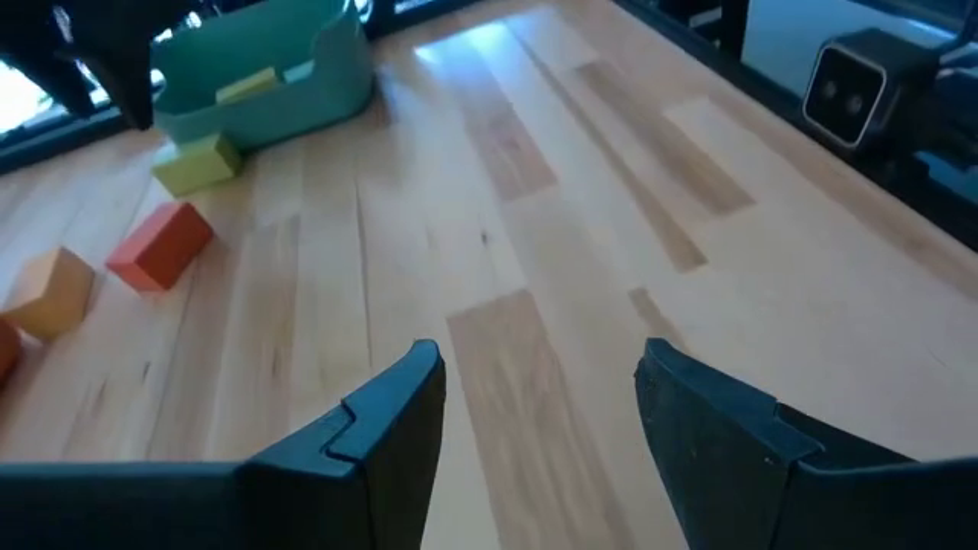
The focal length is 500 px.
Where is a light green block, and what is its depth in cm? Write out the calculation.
Position in the image: (194, 165)
Opposite edges: (156, 176), (236, 150)
Size in pixels = √((236 − 156)² + (176 − 150)²) = 84 px
Physical size ≈ 7.0 cm
Distance = focal length × physical size / size in pixels = 500 × 7.0 / 84 = 41.7 cm
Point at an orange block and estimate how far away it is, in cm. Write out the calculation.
Position in the image: (158, 251)
Opposite edges: (128, 283), (197, 214)
Size in pixels = √((197 − 128)² + (283 − 214)²) = 98 px
Physical size ≈ 6.5 cm
Distance = focal length × physical size / size in pixels = 500 × 6.5 / 98 = 33.2 cm
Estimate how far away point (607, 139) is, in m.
0.34
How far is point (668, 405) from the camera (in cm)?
8.9
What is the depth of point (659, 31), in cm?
42.2
